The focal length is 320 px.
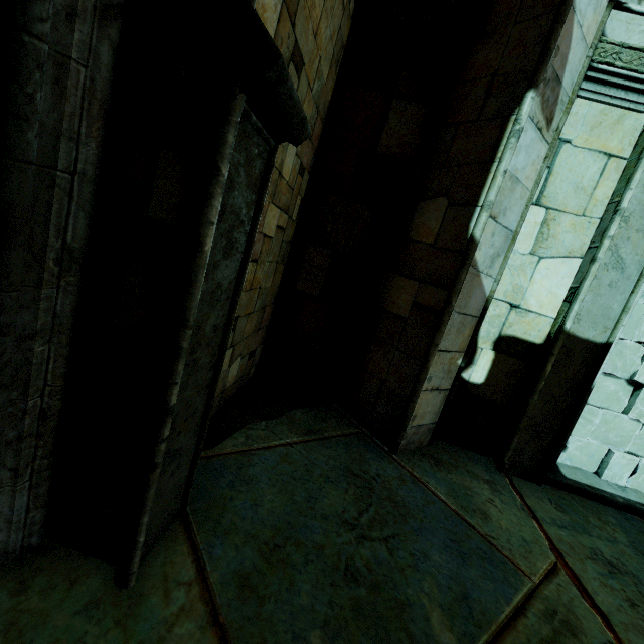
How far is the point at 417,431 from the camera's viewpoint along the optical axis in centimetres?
410

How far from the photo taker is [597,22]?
3381 mm

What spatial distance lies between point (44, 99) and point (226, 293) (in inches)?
41.5

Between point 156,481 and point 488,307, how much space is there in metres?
3.90

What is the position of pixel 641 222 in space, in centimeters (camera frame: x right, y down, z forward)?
(359, -112, 362)

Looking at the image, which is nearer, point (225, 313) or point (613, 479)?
point (225, 313)

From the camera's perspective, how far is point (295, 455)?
332cm

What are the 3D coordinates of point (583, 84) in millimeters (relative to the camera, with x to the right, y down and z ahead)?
(2993, -2728, 3691)

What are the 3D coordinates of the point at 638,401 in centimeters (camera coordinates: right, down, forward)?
(453, 114, 461)

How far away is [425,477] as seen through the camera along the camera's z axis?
11.9 ft

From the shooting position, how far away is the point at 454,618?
214 cm

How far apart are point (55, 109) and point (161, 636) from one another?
95.6 inches

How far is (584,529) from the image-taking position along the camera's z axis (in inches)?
141

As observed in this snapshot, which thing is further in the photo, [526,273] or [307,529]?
[526,273]

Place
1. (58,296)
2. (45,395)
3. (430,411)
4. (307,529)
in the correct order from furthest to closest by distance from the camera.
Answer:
(430,411)
(307,529)
(45,395)
(58,296)

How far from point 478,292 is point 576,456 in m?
3.24

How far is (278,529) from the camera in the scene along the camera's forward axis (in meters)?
2.40

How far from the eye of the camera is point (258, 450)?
321cm

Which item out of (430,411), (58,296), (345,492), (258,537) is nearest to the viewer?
(58,296)

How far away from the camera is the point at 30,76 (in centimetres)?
113

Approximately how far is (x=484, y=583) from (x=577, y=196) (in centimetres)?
426

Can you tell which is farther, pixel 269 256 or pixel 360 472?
pixel 269 256

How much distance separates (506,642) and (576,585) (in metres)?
1.19
